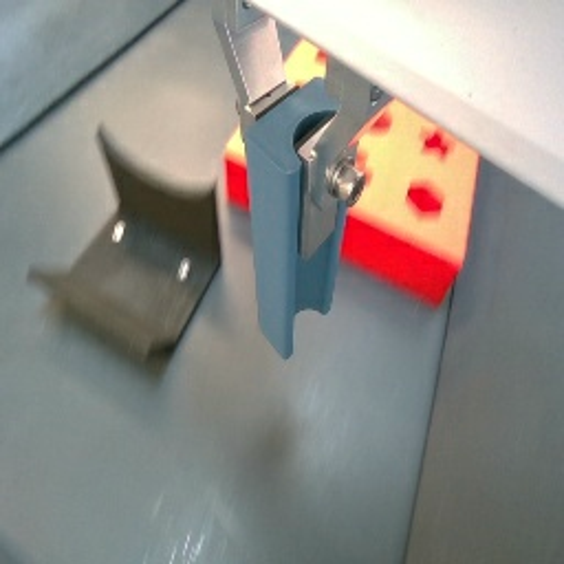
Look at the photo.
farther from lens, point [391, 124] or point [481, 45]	point [391, 124]
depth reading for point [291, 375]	28cm
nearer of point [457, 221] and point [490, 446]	point [490, 446]
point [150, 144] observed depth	41cm
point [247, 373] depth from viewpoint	28cm
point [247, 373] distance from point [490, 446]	18cm
